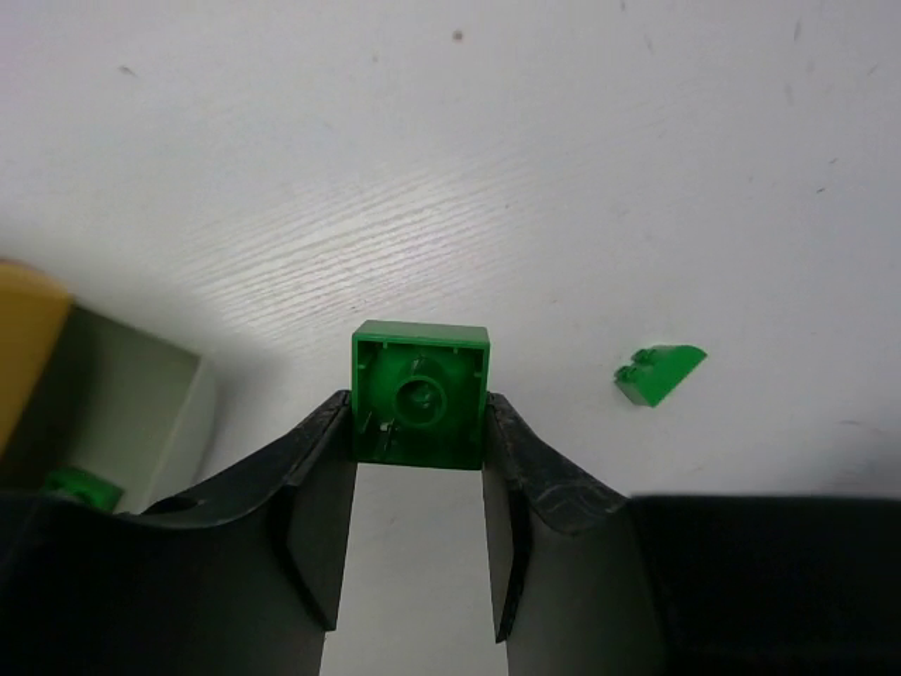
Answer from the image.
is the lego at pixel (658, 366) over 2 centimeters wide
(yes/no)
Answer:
yes
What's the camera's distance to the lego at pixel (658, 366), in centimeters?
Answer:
Roughly 33.5 centimeters from the viewpoint.
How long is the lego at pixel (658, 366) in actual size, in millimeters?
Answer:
It's about 46 millimeters long.
